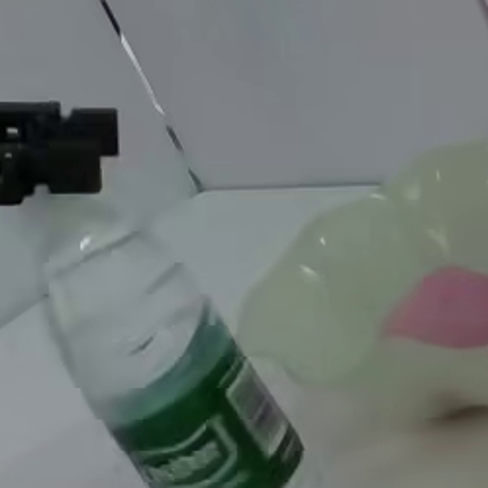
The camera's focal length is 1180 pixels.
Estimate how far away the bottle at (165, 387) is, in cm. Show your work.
Real size ≈ 5.6 cm
Endpoints: (108, 426), (233, 342)
Size in the image = √((233 - 108)² + (426 - 342)²) = 151 px
Distance from the camera = focal length × real size / size in the image = 1180 × 5.6 / 151 = 43.8 cm
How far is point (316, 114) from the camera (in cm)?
83.6
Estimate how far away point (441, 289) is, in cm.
50.9
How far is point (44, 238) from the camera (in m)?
0.427
